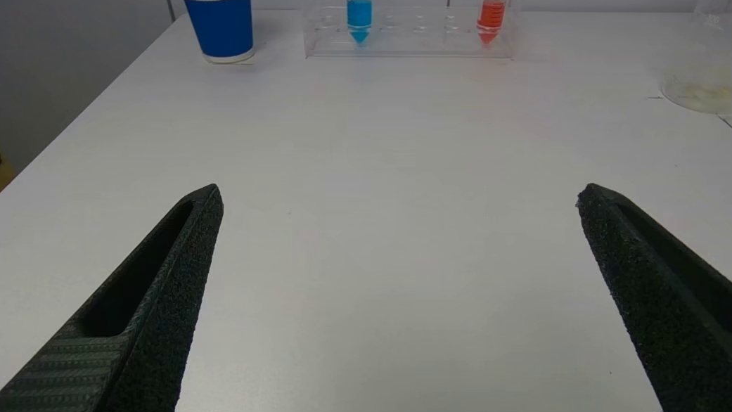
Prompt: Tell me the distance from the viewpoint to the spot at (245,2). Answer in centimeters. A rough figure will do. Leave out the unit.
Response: 49

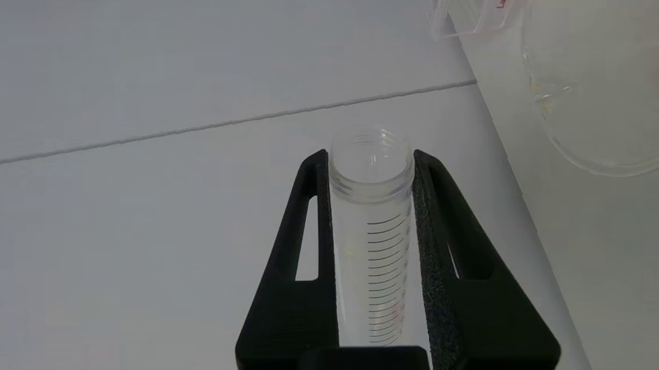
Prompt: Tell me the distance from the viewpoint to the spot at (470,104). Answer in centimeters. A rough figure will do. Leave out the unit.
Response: 43

